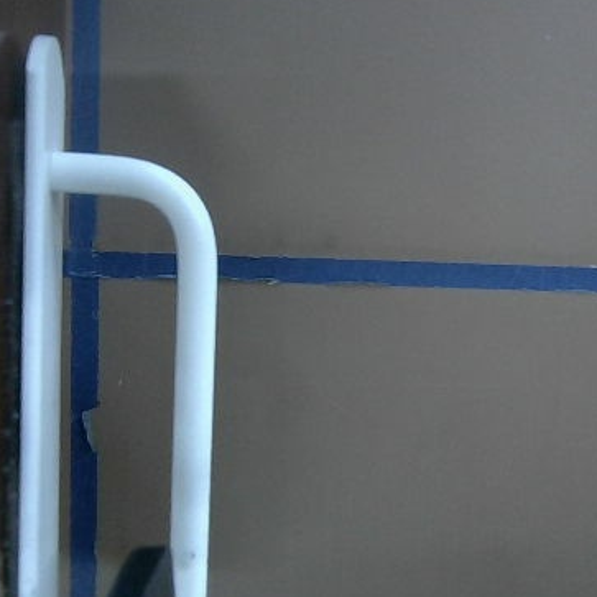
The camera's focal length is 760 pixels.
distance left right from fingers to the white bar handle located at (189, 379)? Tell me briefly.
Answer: Around 43 mm left.
